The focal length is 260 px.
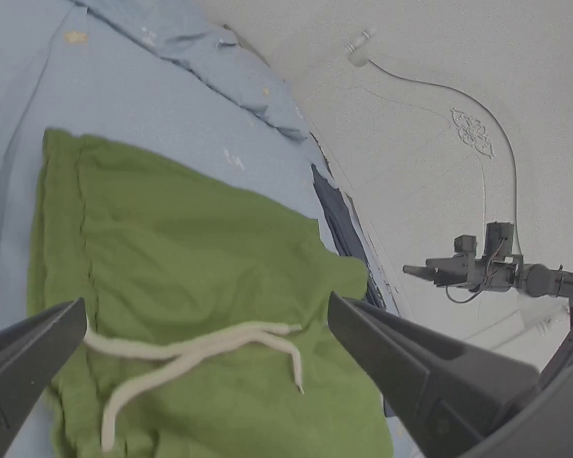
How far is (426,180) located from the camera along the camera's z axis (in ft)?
3.16

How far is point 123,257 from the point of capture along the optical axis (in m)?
0.15

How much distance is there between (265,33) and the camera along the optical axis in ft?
4.58

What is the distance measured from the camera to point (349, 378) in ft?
1.17

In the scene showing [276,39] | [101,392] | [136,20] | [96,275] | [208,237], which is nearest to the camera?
[101,392]

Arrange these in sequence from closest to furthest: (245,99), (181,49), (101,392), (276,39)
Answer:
1. (101,392)
2. (181,49)
3. (245,99)
4. (276,39)

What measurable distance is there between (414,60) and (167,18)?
1.08 m

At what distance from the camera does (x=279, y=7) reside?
1.27 meters

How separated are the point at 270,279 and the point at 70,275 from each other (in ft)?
0.68

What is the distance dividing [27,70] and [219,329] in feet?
0.97

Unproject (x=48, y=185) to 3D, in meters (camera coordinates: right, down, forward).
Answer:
(-0.143, -0.021, 0.118)

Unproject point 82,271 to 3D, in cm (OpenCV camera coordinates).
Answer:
(-10.8, 2.9, 11.8)

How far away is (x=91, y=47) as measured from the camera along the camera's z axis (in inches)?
8.78

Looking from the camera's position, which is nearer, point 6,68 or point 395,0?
point 6,68

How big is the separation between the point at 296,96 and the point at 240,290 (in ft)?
4.27

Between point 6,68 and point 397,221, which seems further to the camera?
point 397,221

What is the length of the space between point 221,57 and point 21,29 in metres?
0.45

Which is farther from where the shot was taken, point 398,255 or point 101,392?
point 398,255

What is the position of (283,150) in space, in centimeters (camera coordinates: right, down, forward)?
(-0.2, -21.4, 71.4)

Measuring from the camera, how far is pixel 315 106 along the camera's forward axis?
1.24m

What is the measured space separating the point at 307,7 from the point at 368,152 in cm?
109.7

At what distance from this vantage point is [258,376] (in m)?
0.22

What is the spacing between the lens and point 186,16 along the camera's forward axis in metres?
0.44
